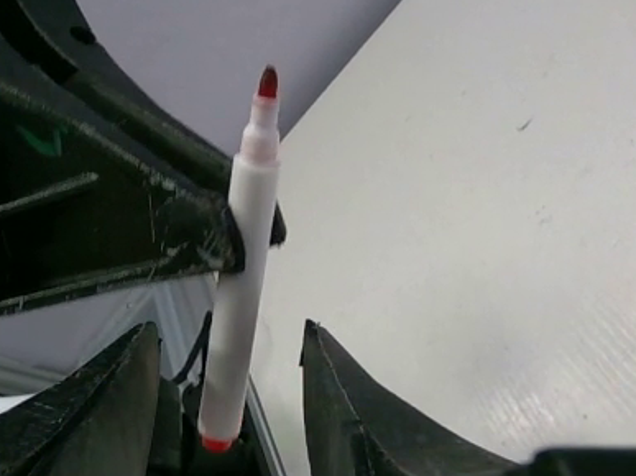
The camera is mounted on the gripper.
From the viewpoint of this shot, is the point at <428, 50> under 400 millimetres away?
No
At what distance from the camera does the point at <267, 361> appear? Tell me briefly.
Looks like 574 millimetres.
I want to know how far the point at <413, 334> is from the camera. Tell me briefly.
Estimated at 479 millimetres.
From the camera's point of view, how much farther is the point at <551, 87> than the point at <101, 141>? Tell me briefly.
349 millimetres farther.
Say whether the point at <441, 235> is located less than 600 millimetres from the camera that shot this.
Yes
